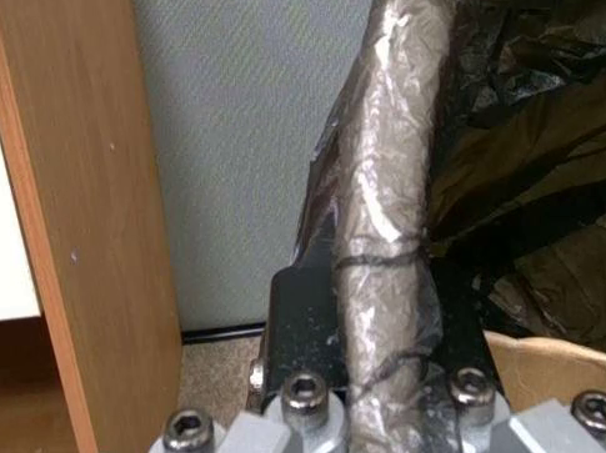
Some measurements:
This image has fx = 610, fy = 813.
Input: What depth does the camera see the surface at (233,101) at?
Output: 61.0cm
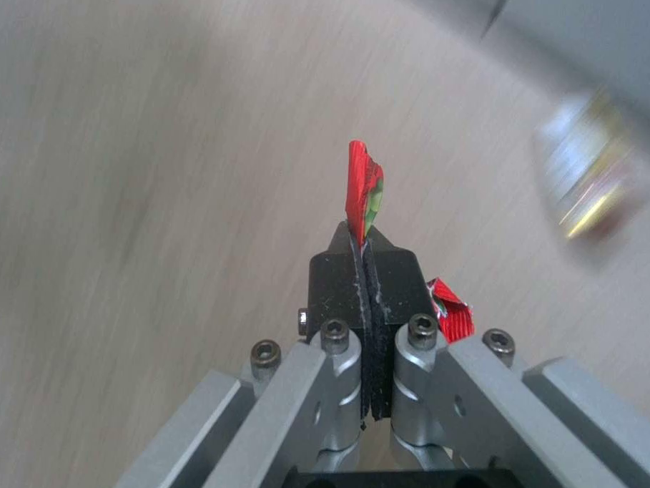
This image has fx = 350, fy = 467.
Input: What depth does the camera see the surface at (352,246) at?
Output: 12.6cm
